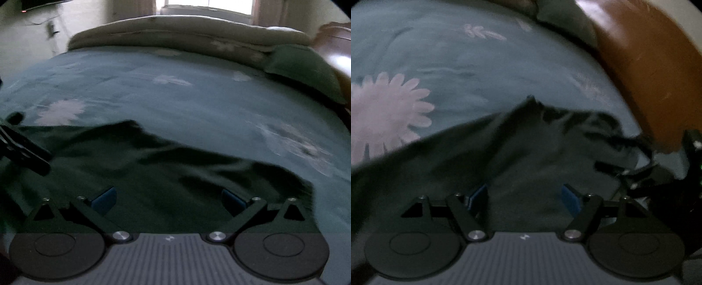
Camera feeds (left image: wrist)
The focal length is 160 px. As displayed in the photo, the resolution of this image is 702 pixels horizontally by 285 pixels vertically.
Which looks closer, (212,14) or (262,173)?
(262,173)

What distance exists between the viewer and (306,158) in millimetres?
234

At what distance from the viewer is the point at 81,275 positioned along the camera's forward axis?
33 millimetres

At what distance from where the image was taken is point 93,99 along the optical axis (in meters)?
0.354

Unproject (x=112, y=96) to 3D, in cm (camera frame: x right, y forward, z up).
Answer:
(-13.7, 36.3, 12.7)

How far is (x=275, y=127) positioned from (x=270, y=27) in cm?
72.7

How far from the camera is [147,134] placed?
0.243 meters

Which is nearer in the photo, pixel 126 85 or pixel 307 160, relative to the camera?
pixel 307 160

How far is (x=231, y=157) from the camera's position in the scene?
214mm

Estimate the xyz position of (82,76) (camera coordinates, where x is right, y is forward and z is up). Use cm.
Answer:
(-30.7, 47.8, 25.6)

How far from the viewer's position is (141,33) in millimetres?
843

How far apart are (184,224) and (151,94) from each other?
0.978ft

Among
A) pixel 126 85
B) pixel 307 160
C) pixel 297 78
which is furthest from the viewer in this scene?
pixel 297 78

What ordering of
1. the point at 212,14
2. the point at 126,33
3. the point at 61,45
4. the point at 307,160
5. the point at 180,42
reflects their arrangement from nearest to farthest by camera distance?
the point at 307,160 < the point at 180,42 < the point at 126,33 < the point at 61,45 < the point at 212,14

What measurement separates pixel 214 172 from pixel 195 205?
2.02 inches

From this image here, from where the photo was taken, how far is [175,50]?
76.6 centimetres

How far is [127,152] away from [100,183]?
0.191ft

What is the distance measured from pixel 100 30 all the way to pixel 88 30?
198 mm

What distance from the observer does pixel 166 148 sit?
0.225 meters

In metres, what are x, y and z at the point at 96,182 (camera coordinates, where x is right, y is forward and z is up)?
(-0.091, 0.187, -0.042)

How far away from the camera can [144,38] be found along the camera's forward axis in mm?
843

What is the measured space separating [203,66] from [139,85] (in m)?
0.295

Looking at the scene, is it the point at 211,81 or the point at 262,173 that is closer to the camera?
the point at 262,173
